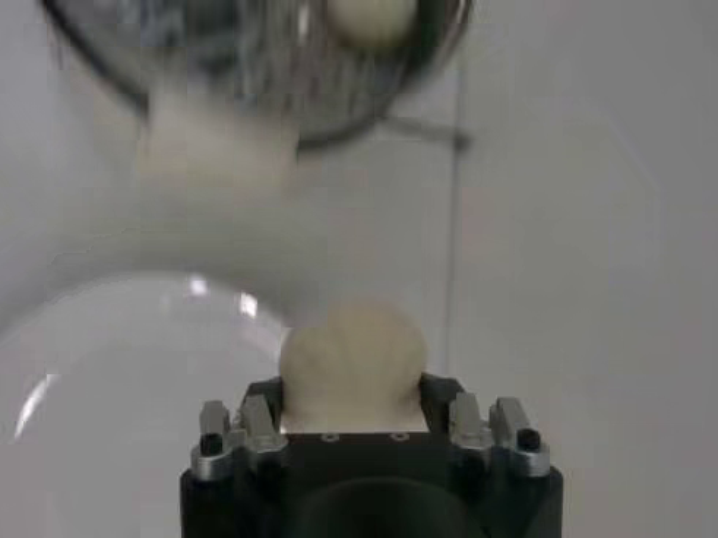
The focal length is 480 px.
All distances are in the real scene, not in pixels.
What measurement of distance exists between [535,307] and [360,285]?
0.841 ft

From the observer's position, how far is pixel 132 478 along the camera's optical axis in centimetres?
39.7

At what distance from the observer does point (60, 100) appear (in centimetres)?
40.4

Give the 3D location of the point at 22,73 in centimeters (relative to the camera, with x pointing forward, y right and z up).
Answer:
(39.3, -28.7, 16.6)

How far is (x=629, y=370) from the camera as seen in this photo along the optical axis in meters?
0.702

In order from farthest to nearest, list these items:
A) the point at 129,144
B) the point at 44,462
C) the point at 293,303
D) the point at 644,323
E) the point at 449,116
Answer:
the point at 644,323 > the point at 449,116 > the point at 293,303 > the point at 129,144 > the point at 44,462

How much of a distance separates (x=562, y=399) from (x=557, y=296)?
0.445 feet

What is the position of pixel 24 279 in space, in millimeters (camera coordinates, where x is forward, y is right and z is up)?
(377, -275, -9)

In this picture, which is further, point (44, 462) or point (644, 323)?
point (644, 323)

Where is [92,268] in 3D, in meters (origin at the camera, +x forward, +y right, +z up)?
(0.401, -0.230, 0.001)

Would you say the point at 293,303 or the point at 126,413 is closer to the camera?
the point at 126,413

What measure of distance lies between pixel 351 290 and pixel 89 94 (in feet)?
1.010

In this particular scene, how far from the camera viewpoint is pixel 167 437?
1.356ft

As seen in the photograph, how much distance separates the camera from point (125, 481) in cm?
39.4

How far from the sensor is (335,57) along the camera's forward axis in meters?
0.372

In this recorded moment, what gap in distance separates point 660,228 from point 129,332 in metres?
0.755

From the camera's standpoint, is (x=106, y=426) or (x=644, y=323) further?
(x=644, y=323)

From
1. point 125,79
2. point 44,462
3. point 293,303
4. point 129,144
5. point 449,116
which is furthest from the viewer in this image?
point 449,116

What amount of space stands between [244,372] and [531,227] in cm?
41.5

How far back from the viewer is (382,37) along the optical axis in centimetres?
37.7

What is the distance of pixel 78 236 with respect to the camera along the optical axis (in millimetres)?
399

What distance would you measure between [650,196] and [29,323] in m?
0.817

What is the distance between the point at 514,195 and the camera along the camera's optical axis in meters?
0.632
